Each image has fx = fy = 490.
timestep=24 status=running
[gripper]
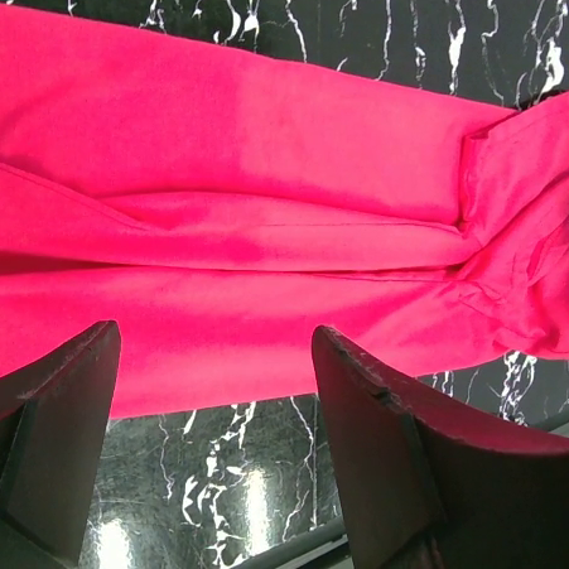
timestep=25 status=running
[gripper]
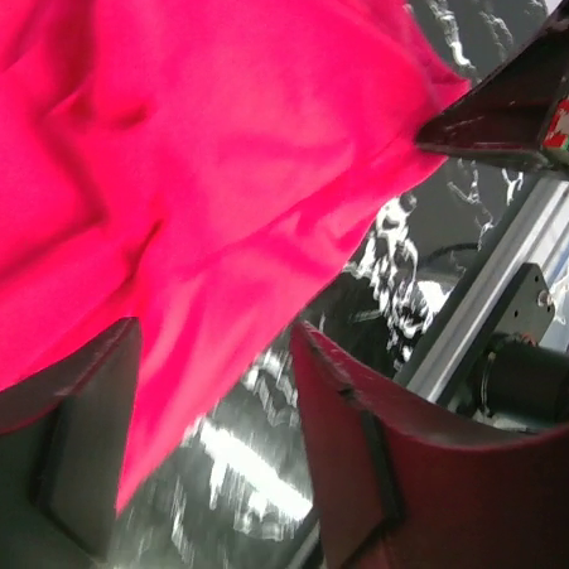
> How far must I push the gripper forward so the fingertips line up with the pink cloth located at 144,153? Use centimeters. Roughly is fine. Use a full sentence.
Along the gripper's pointing direction, the pink cloth located at 144,153 lies ahead of the fingertips by 9 centimetres.
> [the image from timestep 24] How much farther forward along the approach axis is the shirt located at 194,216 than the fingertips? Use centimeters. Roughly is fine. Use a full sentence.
Along where the gripper points, the separation between its tips and the shirt located at 194,216 is 12 centimetres.
